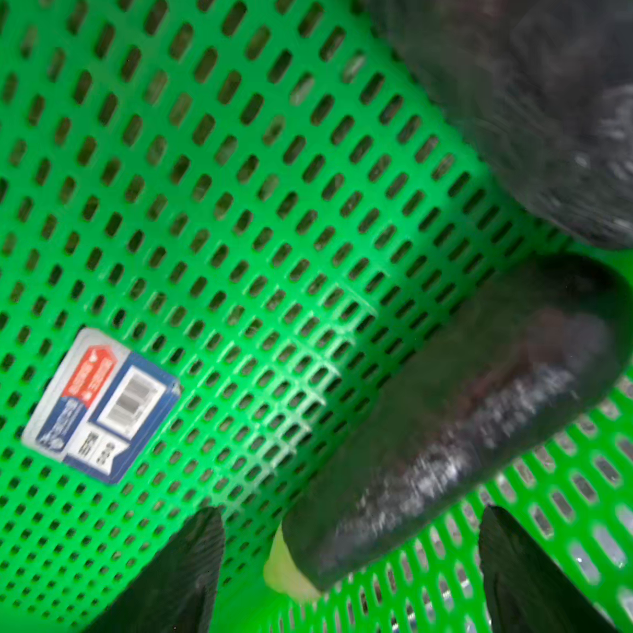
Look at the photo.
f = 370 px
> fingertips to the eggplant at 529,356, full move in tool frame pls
0.050 m right, 0.032 m up, 0.026 m forward
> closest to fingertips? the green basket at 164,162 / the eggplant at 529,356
the eggplant
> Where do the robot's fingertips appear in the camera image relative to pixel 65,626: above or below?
above
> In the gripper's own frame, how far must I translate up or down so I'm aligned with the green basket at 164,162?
0.077 m up
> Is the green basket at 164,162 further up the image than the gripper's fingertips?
yes
